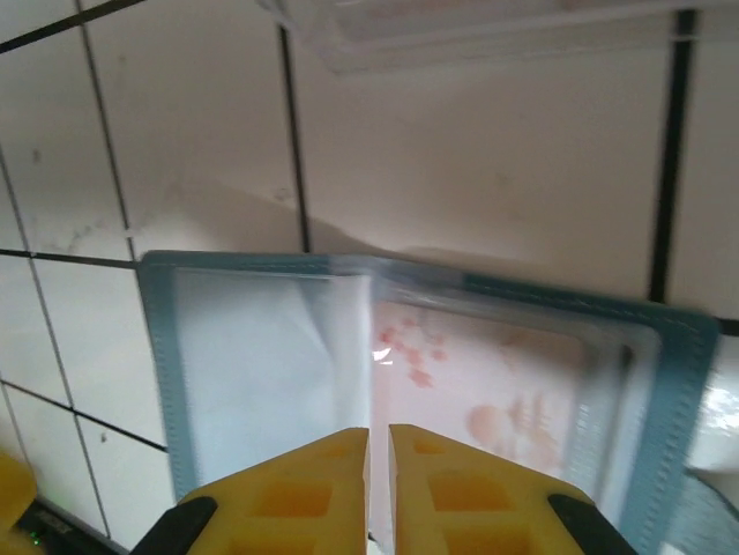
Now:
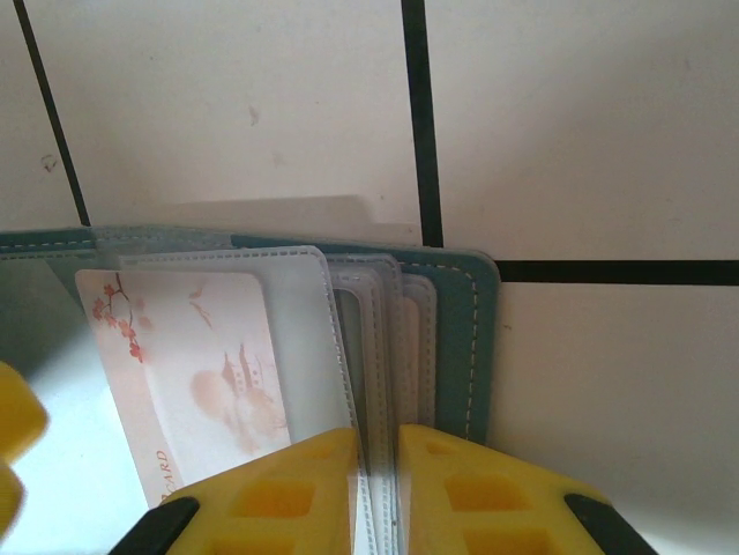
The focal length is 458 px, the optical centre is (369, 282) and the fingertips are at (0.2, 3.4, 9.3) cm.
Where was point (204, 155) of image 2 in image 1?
[446, 206]
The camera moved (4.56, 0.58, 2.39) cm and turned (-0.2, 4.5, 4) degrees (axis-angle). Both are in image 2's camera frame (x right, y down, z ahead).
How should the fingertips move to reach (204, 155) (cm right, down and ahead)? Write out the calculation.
Match in image 1: (446, 206)
Lens distortion: small
With the camera's turn undone = (446, 206) rotated by (0.2, -4.5, -4) degrees = (404, 201)
Parallax in x = 404 - 204 = 200 px
Pixels from centre = 404 - 369 = 35 px
Depth = (focal length × move right - pixels from centre × move ahead) / parallax = (458 × 4.56 - 35 × 2.39) / 200 = (2088.48 - 83.65) / 200 = 2004.83 / 200 = 10.0 cm
Right of the camera = (x - centre x) × depth / focal length = (204 - 369) × 10.0 / 458 = -3.6 cm
Down from the camera = (y - centre y) × depth / focal length = (155 - 282) × 10.0 / 458 = -2.8 cm
Offset = (right, down, depth) - fingertips = (-3.6, -2.8, 10.0) - (0.2, 3.4, 9.3) = (-3.8, -6.2, 0.7) cm
Between the fingers? no
